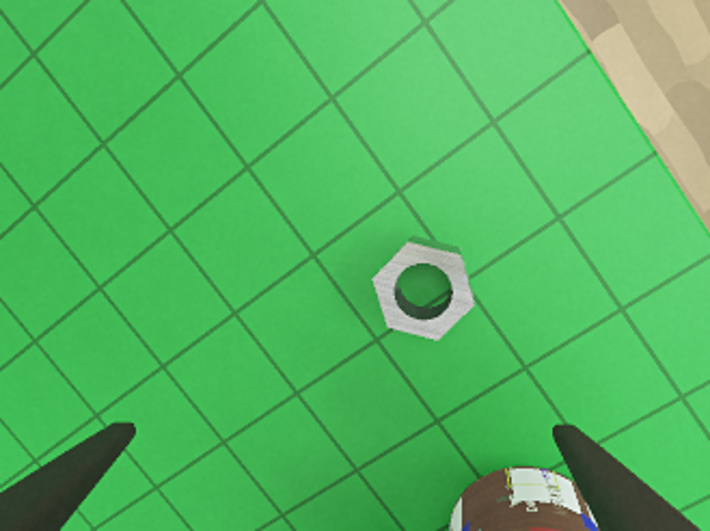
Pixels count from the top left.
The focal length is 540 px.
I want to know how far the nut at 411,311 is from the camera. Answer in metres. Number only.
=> 0.235
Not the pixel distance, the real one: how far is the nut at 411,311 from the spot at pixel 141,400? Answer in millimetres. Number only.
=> 153
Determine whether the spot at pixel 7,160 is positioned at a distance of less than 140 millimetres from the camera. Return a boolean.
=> False
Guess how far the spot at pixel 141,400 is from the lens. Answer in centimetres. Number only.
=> 28.6
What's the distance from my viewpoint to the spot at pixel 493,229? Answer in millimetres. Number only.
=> 234
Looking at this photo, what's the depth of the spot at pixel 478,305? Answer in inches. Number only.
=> 9.5
